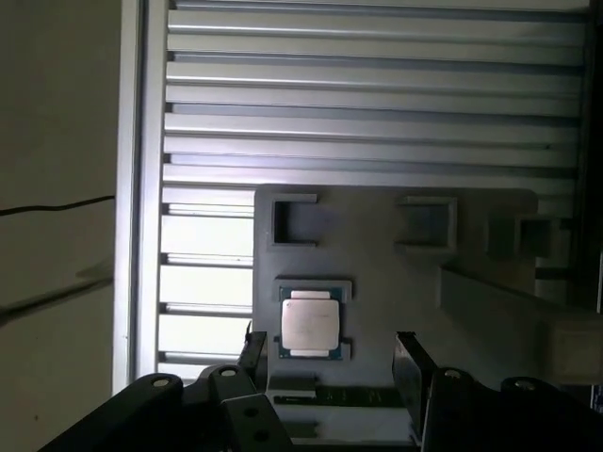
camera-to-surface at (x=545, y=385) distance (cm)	10.3
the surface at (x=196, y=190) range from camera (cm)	29.2
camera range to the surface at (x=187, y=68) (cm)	28.9
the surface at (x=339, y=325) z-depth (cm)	28.7
